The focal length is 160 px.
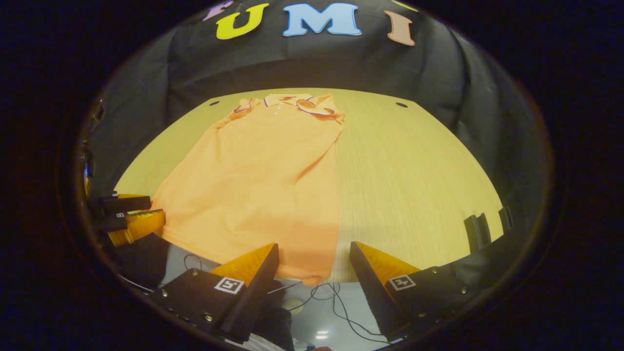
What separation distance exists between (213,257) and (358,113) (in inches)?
18.49

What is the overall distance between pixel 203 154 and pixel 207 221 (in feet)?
0.559

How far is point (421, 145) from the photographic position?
0.289 meters

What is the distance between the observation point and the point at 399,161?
24.8 cm

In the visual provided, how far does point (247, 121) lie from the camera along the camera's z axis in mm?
346

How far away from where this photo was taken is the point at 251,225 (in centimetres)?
16.4

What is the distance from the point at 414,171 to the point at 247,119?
0.405 m

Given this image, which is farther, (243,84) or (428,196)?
(243,84)

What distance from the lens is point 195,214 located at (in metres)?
0.165

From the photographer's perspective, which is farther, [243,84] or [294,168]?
[243,84]

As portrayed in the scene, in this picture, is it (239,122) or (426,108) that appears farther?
(426,108)

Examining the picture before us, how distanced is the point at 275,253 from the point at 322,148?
0.196 m

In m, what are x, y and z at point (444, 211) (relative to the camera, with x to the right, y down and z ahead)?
(0.206, 0.057, 0.174)

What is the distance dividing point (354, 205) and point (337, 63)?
698mm

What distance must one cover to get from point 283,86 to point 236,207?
68.9 cm

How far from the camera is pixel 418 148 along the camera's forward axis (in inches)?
11.00

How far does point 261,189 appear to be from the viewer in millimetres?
196

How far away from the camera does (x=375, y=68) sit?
490 millimetres

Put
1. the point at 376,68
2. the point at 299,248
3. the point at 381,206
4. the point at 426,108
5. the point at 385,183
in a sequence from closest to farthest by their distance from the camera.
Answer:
the point at 299,248
the point at 381,206
the point at 385,183
the point at 376,68
the point at 426,108

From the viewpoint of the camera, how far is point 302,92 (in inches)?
21.28

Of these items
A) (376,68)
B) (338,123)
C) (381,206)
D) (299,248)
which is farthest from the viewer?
(376,68)

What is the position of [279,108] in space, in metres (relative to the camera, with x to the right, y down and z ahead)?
(-0.096, -0.230, 0.398)

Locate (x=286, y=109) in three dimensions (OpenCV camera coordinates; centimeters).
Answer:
(-7.3, -22.3, 39.3)
